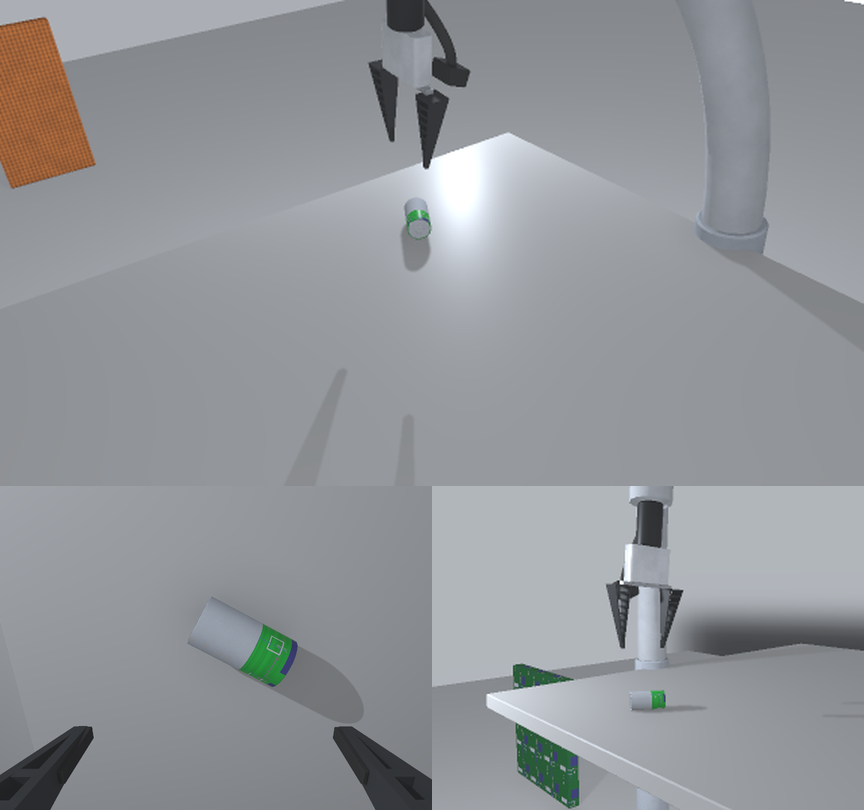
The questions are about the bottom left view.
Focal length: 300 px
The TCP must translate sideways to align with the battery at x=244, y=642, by 1.7 cm to the right.
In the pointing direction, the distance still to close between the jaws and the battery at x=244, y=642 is 7.8 cm.
